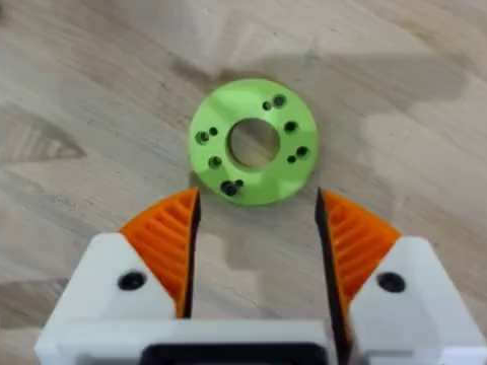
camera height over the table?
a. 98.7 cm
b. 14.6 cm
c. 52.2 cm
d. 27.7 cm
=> d
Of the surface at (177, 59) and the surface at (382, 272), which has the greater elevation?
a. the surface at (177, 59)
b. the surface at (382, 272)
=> b
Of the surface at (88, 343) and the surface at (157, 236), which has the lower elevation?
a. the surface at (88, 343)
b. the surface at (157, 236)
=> b
